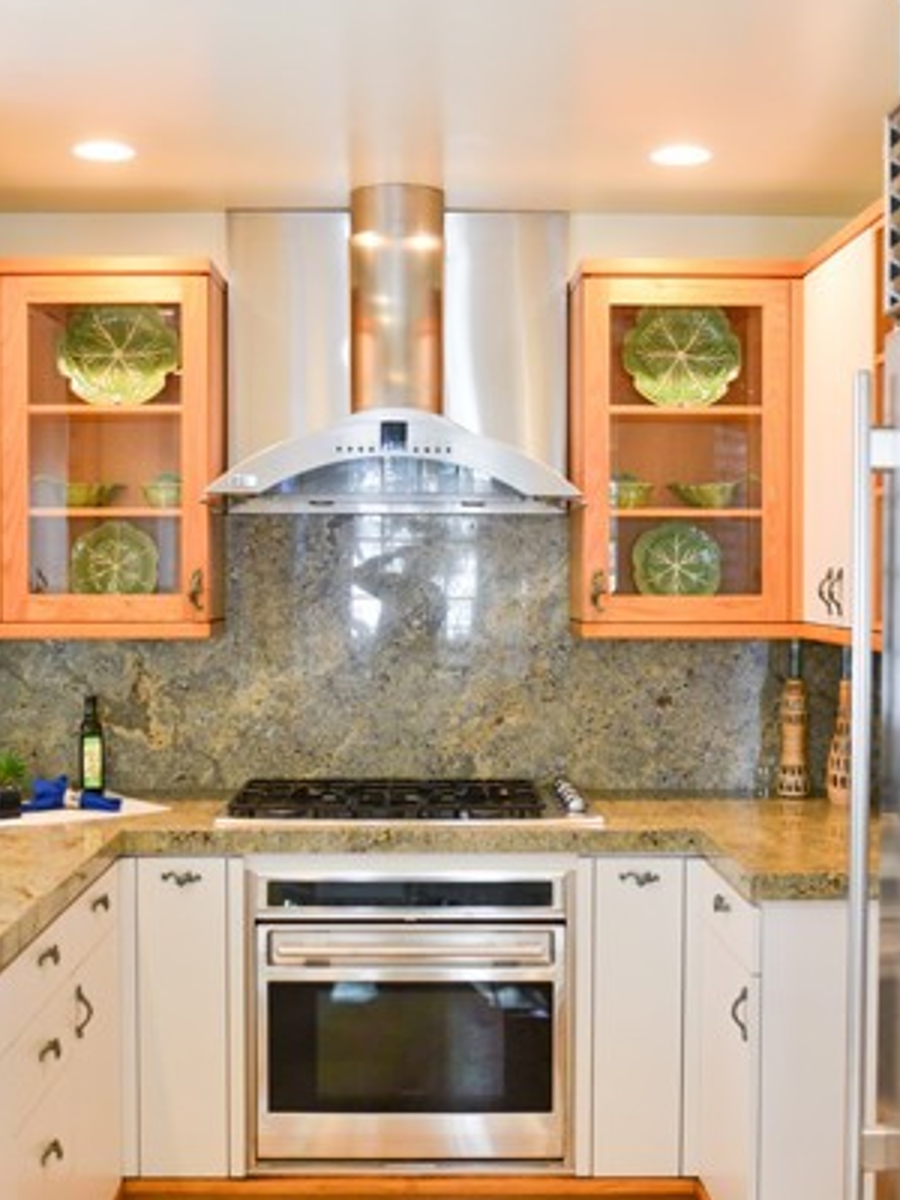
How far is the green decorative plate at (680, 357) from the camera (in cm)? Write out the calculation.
Opposite edges: (620, 357), (742, 357)
Physical span ≈ 30.8 cm
Span in pixels = 742 - 620 = 122 px
Focal length ≈ 1490 px
Depth = focal length × physical span / span in pixels = 1490 × 30.8 / 122 = 376.2 cm
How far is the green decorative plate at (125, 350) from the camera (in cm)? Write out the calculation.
Opposite edges: (56, 356), (179, 356)
Physical span ≈ 31.0 cm
Span in pixels = 179 - 56 = 123 px
Depth = focal length × physical span / span in pixels = 1490 × 31.0 / 123 = 375.5 cm
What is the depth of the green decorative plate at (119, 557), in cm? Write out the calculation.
Opposite edges: (70, 557), (158, 557)
Physical span ≈ 22.3 cm
Span in pixels = 158 - 70 = 88 px
Depth = focal length × physical span / span in pixels = 1490 × 22.3 / 88 = 377.6 cm
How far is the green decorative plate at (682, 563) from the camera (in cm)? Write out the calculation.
Opposite edges: (631, 558), (721, 558)
Physical span ≈ 22.6 cm
Span in pixels = 721 - 631 = 90 px
Depth = focal length × physical span / span in pixels = 1490 × 22.6 / 90 = 374.2 cm
